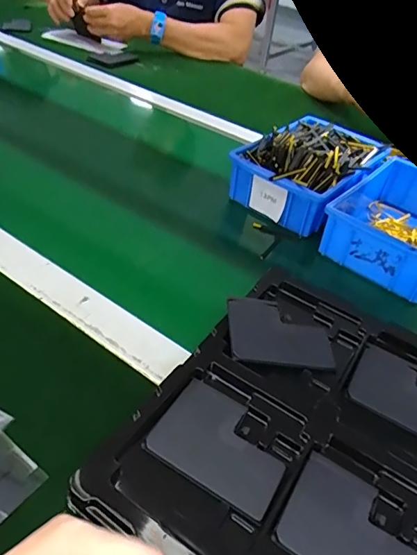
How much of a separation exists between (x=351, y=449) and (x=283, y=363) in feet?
0.276

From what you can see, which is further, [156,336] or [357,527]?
[156,336]

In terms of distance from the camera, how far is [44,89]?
64.60 inches

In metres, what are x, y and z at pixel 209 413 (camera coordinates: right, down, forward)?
(0.001, 0.100, 0.328)

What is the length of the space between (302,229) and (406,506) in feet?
1.083

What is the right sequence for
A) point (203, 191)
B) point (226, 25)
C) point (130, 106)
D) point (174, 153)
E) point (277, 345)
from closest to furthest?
point (277, 345), point (226, 25), point (174, 153), point (203, 191), point (130, 106)

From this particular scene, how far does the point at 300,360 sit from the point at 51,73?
5.098 ft

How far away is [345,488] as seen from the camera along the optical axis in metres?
0.298

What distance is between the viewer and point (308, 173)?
0.539 m

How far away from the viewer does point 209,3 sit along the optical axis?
122.7cm

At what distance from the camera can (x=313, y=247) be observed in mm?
552

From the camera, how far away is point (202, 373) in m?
0.351

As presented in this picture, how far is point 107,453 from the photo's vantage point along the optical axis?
0.946ft

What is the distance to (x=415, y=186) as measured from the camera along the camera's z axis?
0.613 metres

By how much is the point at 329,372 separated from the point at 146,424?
163 mm

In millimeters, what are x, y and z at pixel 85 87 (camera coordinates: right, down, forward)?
(-467, -727, 1695)

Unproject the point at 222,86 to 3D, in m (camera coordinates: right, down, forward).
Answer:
(0.034, -0.451, 1.048)

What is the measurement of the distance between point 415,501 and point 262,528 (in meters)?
0.108

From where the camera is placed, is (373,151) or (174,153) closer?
(373,151)

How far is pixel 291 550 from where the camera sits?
265 mm

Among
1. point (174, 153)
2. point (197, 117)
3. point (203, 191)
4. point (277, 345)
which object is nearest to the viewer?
point (277, 345)

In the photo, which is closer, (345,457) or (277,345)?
(345,457)

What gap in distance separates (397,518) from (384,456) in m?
0.042
